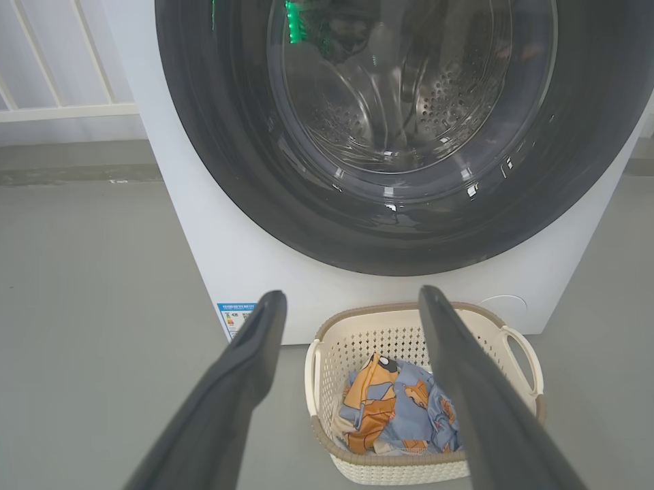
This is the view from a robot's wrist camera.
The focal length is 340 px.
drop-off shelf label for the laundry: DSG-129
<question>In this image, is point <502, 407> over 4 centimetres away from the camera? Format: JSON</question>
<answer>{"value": true}</answer>
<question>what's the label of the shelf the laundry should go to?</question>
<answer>the laundry should go to the shelf labelled DSG-129.</answer>
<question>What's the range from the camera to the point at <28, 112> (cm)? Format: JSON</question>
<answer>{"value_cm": 113.1}</answer>
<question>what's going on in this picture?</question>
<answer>a gripper is reaching toward a cream basket with a blue and orange patterned cloth in it, sitting on a grey floor in front of a white front-loading washing machine.</answer>
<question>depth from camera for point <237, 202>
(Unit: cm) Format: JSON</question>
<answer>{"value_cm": 39.5}</answer>
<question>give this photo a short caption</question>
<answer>laundry basket by a washing machine</answer>
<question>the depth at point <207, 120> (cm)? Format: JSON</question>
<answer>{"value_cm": 33.7}</answer>
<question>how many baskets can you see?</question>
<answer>there's one basket.</answer>
